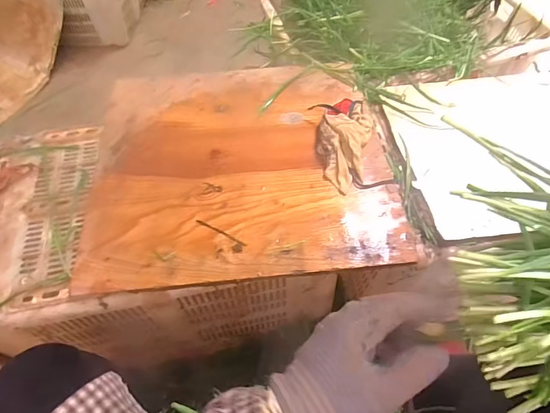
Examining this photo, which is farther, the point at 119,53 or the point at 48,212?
the point at 119,53

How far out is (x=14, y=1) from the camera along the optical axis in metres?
1.288

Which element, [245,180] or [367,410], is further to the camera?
[245,180]

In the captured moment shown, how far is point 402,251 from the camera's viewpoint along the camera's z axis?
0.540 m

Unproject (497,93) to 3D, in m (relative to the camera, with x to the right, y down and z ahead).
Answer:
(0.469, -0.238, 0.755)

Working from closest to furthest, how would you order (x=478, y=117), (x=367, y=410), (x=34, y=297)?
(x=367, y=410), (x=34, y=297), (x=478, y=117)

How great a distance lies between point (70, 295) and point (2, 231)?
0.186 metres

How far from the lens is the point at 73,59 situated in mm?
1431

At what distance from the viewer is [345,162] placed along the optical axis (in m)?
0.612

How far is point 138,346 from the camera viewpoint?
0.688 meters

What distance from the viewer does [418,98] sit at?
0.747m

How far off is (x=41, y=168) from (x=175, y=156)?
24.9cm

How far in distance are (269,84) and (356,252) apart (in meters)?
0.419

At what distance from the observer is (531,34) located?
3.040 ft

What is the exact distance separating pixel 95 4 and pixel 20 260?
1.192m

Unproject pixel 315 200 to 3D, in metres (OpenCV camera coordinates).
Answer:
(0.066, -0.010, 0.591)

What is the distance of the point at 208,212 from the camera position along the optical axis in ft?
1.901

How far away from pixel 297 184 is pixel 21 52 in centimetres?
137.7

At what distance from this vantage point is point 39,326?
0.538m

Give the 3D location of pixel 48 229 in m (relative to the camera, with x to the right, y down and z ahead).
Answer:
(-0.375, 0.038, 0.594)

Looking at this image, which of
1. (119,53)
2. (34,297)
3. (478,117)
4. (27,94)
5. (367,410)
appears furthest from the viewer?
(119,53)

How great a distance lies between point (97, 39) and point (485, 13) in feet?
4.656

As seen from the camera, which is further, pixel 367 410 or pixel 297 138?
pixel 297 138
